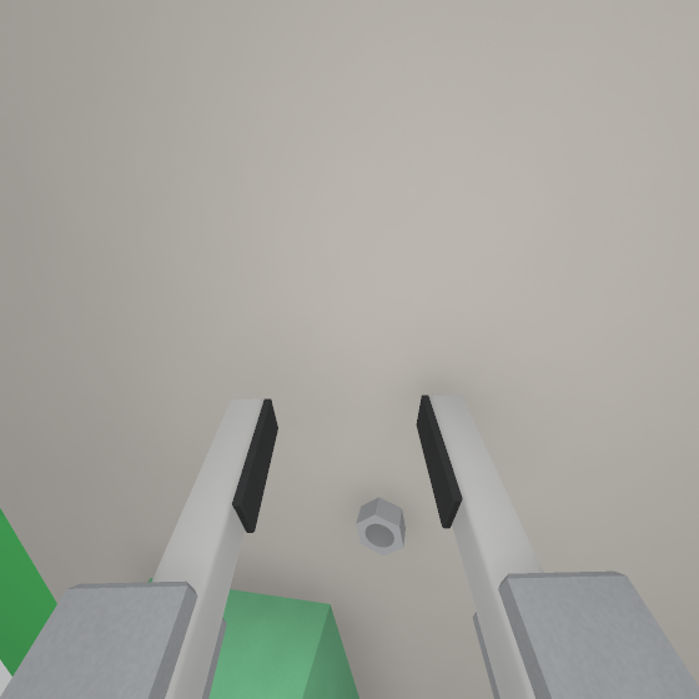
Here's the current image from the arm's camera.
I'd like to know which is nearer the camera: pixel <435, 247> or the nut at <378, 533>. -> pixel <435, 247>
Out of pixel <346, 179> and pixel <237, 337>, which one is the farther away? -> pixel <237, 337>
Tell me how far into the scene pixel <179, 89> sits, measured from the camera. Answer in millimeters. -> 104 mm
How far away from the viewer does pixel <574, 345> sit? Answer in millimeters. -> 94 mm
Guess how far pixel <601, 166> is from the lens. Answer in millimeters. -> 80 mm
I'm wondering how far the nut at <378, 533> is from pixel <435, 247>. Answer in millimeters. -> 125 mm
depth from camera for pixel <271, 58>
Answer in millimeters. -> 94 mm
